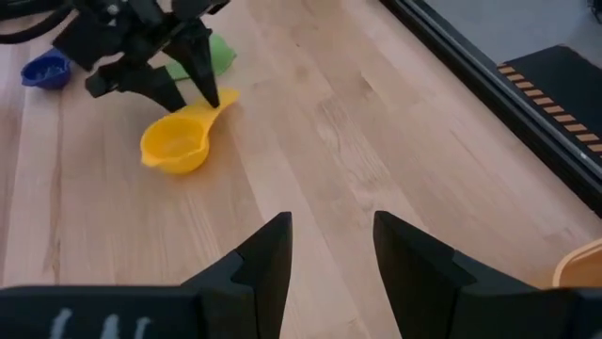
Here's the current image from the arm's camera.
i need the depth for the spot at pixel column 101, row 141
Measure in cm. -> 35.1
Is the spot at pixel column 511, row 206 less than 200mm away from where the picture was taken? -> No
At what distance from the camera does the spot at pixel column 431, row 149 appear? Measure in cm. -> 33.4
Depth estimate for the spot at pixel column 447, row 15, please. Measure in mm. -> 1873
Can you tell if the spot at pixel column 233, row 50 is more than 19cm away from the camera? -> Yes
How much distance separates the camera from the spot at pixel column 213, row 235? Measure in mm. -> 286
